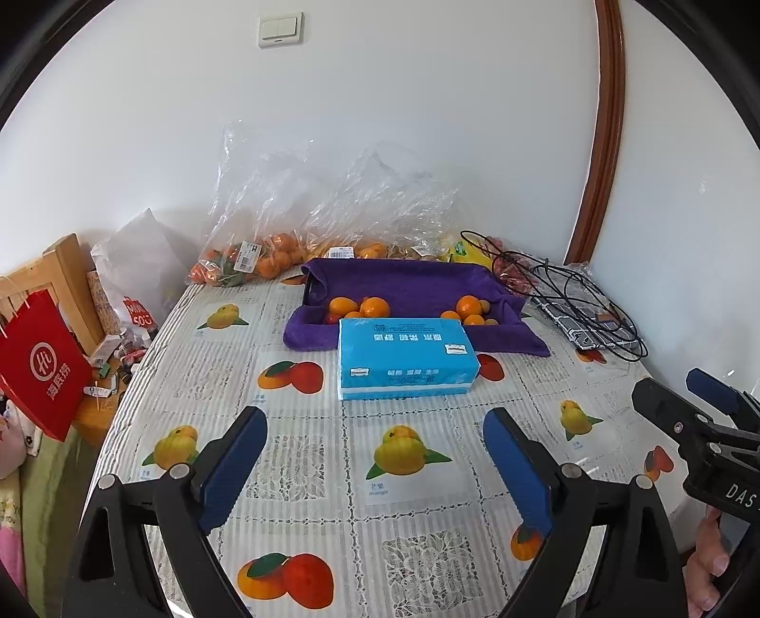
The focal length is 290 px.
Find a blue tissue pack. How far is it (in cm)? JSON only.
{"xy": [406, 357], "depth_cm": 31.0}
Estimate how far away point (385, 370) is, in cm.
30.2
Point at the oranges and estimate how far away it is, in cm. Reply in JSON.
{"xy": [375, 307], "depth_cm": 41.2}
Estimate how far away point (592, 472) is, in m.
0.249
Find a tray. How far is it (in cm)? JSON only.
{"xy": [409, 285], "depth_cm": 54.1}
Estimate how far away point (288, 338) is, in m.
0.384
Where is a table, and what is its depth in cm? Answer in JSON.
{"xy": [304, 480], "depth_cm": 24.5}
